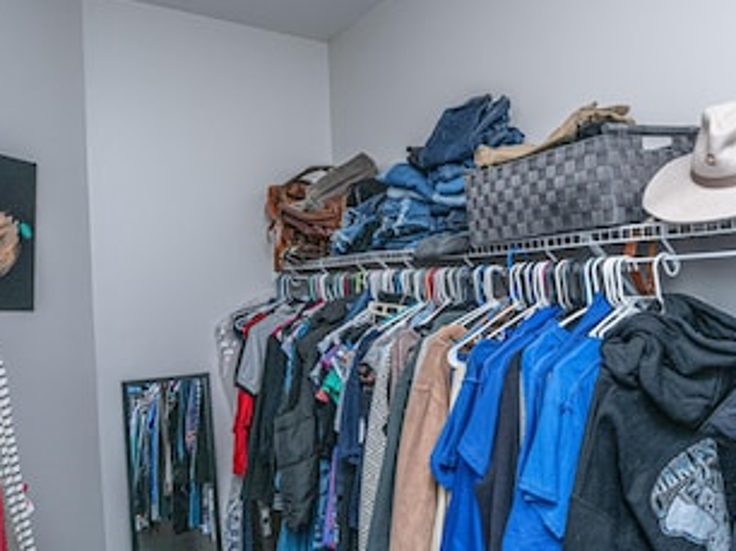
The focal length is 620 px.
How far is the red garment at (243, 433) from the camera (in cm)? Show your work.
Edges: (247, 390), (236, 476)
Real span ≈ 31.2 cm
Span in pixels = sqrt((247 - 236)^2 + (476 - 390)^2) = 87 px
Depth = focal length * real span / span in pixels = 620 * 31.2 / 87 = 222.3 cm
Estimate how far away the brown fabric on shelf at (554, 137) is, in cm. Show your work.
Edges: (473, 159), (628, 106)
Real span ≈ 35.7 cm
Span in pixels = sqrt((628 - 473)^2 + (159 - 106)^2) = 164 px
Depth = focal length * real span / span in pixels = 620 * 35.7 / 164 = 135.0 cm
